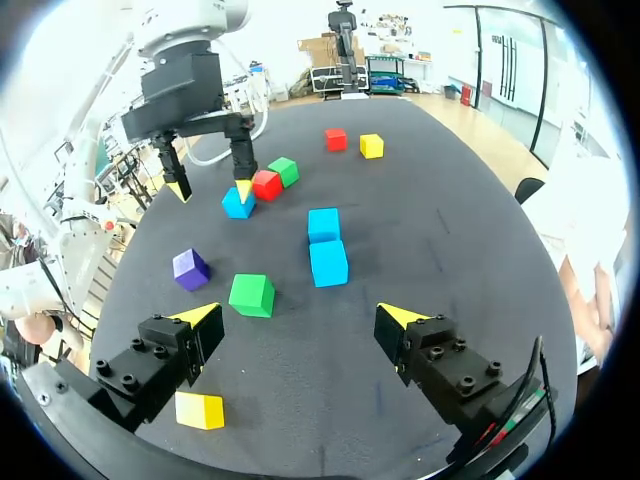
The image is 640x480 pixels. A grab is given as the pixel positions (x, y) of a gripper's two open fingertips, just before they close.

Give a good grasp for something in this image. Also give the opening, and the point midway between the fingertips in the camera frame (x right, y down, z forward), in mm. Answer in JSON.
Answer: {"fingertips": [[251, 336], [260, 268]], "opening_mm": 70, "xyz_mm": [-46, 63, 184]}

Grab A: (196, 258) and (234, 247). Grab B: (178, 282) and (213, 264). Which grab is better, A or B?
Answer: B

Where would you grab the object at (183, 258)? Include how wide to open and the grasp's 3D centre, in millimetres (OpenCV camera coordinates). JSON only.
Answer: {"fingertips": [[183, 297], [205, 251]], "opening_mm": 62, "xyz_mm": [-127, 47, 214]}

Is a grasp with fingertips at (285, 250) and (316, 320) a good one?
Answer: No

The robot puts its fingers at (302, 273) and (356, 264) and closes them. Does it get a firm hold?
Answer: Yes

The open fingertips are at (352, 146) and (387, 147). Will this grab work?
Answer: Yes

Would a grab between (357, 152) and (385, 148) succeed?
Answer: Yes

